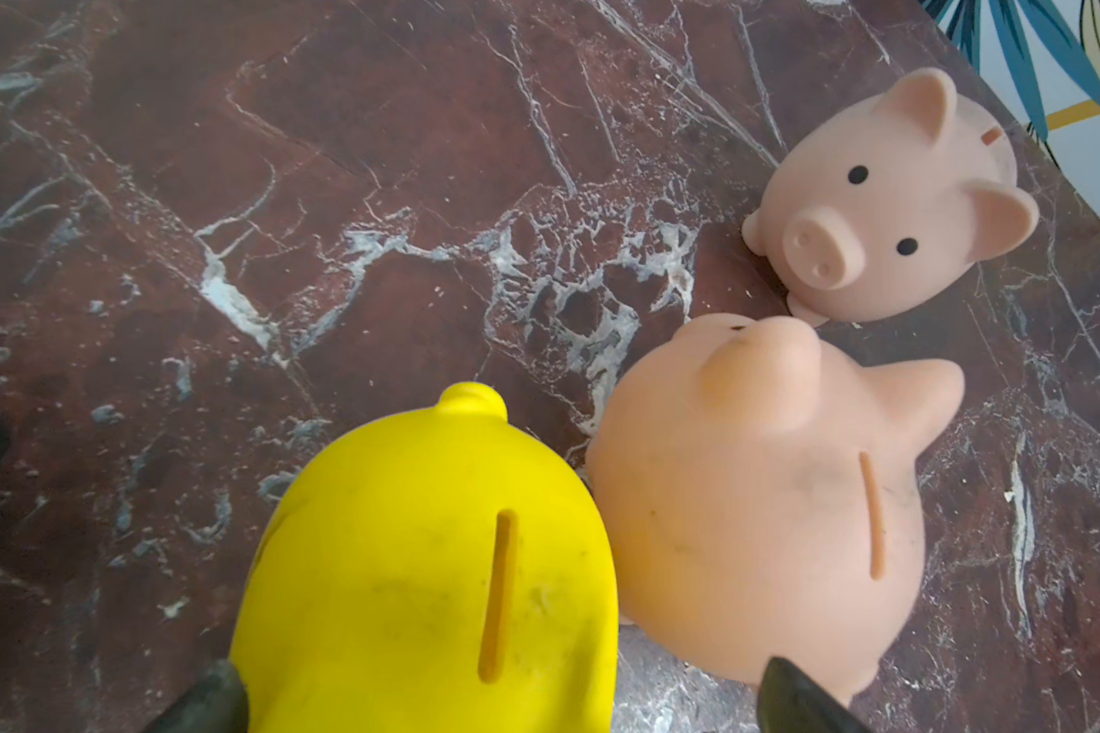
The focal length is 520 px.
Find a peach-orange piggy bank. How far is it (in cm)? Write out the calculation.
Pixel: (757, 445)
Opposite edges: (718, 675), (797, 321)
Span in the image = √((797 - 718)² + (675 - 321)²) = 363 px
True span ≈ 10.5 cm
Depth = focal length · true span / span in the image = 520 · 10.5 / 363 = 15.0 cm
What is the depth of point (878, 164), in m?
0.230
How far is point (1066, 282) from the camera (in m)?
0.428
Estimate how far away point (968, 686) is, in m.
0.271
